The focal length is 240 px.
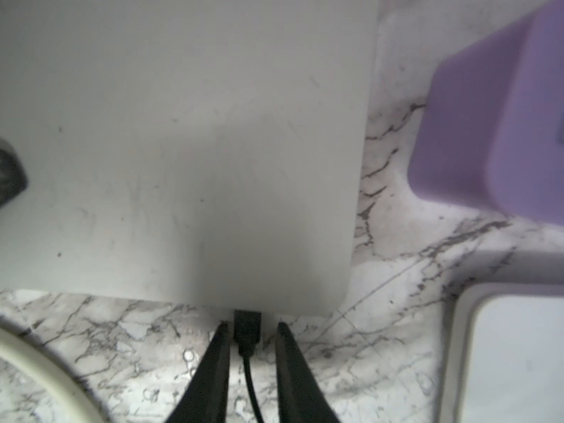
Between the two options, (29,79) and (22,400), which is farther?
(22,400)

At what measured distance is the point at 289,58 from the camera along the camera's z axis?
0.078 meters

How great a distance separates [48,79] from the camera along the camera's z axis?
0.227 feet

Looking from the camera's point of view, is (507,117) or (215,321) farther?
(215,321)

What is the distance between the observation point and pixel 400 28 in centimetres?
8.5

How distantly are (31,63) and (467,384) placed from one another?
7.28 inches

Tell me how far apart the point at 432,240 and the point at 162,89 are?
112 mm

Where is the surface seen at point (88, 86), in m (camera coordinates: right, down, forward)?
(-0.064, -0.039, 0.071)

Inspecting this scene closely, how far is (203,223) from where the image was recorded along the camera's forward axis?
0.273 ft

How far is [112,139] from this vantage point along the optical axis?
73 millimetres

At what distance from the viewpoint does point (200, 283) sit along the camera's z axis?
0.086 m

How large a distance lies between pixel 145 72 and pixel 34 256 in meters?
0.072

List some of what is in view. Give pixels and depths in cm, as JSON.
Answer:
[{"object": "black charger plug", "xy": [247, 334], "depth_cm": 9.1}]

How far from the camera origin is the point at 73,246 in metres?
0.077

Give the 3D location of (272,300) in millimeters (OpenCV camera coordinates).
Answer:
(-4, 30, 88)

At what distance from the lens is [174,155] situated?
0.079 metres

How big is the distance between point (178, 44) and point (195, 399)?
0.326ft

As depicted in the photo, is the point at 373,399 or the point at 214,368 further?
the point at 373,399
